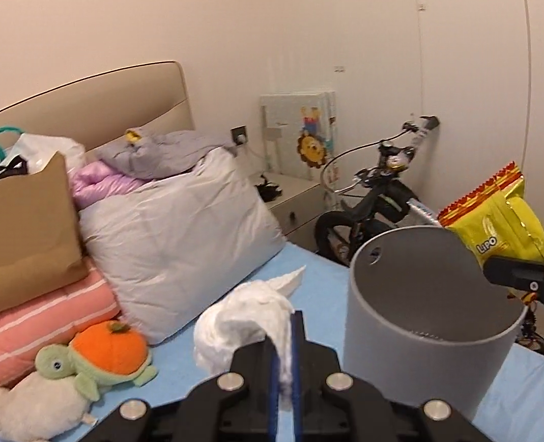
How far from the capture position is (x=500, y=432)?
1.044 feet

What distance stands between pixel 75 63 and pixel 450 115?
4.430 ft

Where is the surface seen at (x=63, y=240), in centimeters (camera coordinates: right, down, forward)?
(-42.6, 3.2, 53.6)

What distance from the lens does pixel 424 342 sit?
233 mm

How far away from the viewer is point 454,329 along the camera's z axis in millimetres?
447

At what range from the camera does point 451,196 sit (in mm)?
1045

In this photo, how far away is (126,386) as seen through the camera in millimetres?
523

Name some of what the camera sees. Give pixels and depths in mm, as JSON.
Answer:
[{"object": "crumpled white tissue", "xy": [244, 325], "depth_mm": 106}, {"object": "grey round bin", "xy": [429, 320], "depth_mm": 480}]

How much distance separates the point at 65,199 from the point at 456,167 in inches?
47.52

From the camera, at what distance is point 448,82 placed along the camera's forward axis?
2.902 feet

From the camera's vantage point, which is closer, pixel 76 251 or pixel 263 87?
pixel 76 251

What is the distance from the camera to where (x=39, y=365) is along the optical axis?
438mm

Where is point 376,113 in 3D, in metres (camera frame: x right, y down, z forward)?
(0.420, -0.446, 1.177)

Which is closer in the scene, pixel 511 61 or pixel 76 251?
pixel 76 251

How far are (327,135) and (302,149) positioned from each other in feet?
0.501

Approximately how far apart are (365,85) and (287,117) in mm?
413

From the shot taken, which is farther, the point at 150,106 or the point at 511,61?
the point at 150,106

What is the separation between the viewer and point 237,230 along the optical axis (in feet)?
2.482
